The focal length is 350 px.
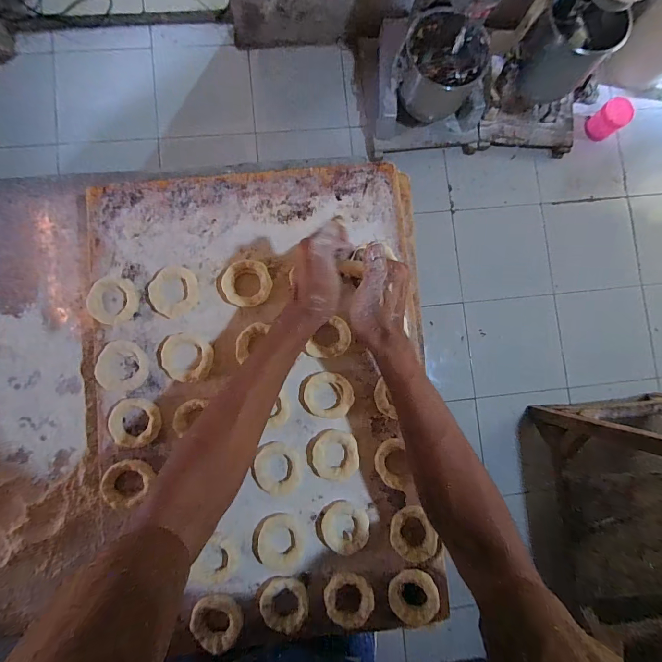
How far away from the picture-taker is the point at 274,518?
450mm

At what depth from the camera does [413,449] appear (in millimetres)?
382

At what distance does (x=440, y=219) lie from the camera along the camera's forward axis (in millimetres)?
1531

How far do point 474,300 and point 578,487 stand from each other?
77.2 centimetres

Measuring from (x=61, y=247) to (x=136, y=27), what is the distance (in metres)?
1.54

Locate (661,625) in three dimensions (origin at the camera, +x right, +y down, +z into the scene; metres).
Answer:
(1.040, 0.927, 1.099)

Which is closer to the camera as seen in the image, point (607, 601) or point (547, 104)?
point (607, 601)

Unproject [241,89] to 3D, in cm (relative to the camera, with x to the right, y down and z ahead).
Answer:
(-36.6, -99.2, 143.6)

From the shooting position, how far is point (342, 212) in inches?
18.84

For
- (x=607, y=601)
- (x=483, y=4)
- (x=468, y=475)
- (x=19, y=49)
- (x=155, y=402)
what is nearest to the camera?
(x=468, y=475)

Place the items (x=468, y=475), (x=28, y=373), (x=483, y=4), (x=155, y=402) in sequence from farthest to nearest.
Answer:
(x=483, y=4)
(x=28, y=373)
(x=155, y=402)
(x=468, y=475)

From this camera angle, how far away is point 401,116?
4.452ft

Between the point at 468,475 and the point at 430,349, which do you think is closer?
the point at 468,475

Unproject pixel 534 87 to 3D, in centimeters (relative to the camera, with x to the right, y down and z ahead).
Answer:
(79.0, -94.7, 135.8)

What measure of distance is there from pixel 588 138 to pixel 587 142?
0.02 meters

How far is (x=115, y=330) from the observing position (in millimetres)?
457

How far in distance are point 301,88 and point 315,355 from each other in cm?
145.5

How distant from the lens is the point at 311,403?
45.1 cm

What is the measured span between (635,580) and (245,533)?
1.42 meters

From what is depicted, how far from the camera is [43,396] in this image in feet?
1.62

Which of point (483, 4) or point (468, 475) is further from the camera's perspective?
point (483, 4)

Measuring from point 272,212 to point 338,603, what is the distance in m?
0.51

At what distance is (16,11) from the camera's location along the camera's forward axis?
1.42 meters
